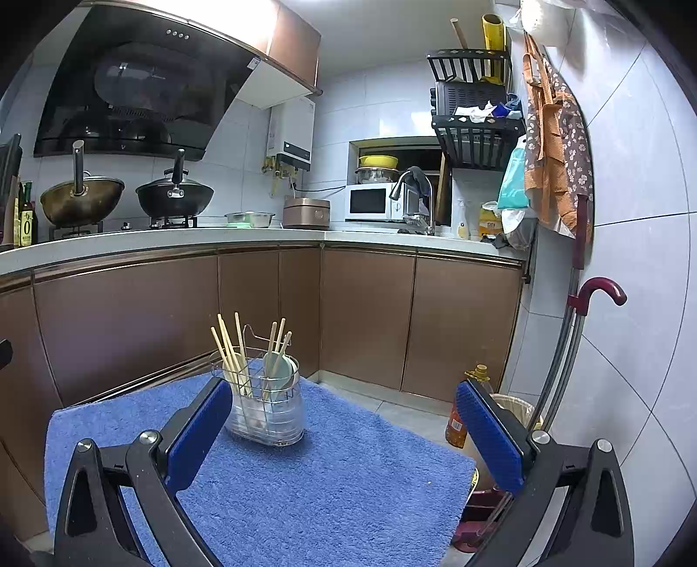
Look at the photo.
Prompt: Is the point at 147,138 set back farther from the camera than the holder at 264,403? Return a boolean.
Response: true

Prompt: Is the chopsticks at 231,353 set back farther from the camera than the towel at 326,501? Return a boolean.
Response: true

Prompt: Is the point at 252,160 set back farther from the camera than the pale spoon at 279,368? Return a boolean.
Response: true

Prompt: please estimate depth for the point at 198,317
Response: 70.1 cm

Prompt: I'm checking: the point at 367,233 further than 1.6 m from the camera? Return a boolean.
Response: false

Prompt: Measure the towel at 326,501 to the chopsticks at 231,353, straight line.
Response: 26.6 cm

